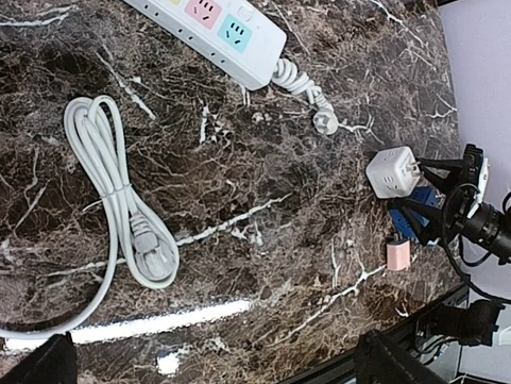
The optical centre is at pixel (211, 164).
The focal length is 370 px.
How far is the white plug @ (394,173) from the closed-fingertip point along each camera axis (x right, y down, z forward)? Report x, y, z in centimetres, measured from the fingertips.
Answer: (24.8, -4.1, 36.6)
